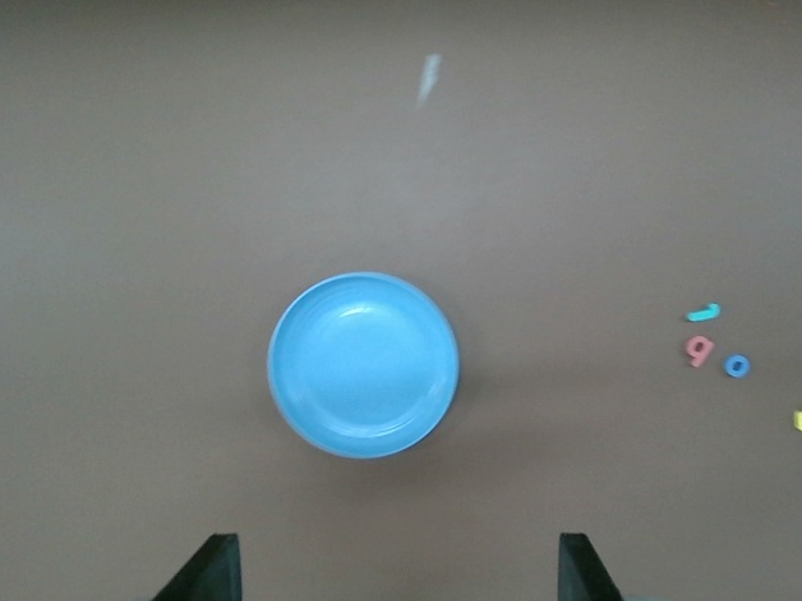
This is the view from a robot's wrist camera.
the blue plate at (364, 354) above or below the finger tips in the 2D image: above
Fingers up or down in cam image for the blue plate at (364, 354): up
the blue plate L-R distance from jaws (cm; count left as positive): +6.6
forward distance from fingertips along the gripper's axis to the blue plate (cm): 41.9
